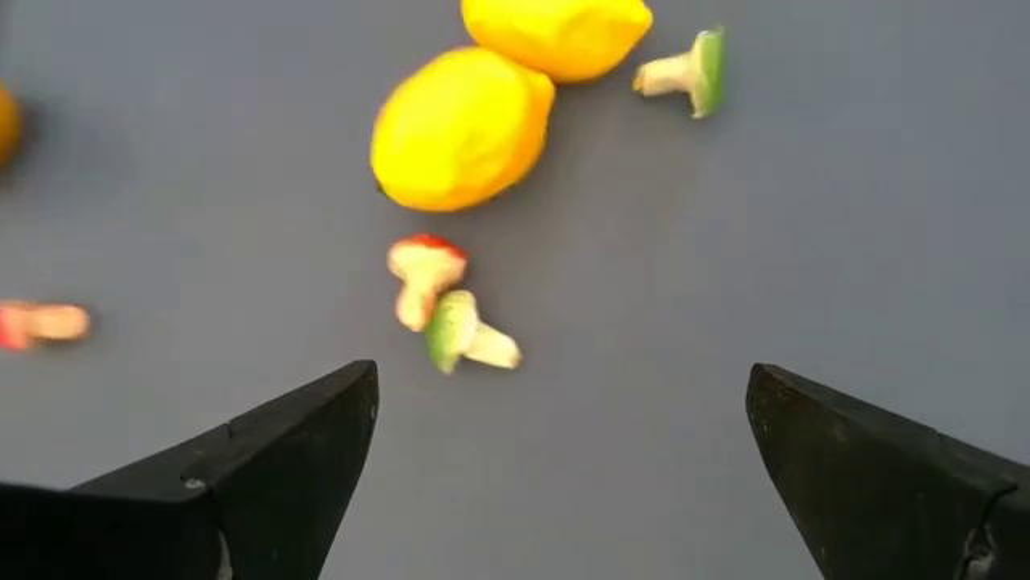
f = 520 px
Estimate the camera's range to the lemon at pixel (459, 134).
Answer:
Depth: 17.4cm.
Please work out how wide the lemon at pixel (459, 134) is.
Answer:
Close to 5.6cm.
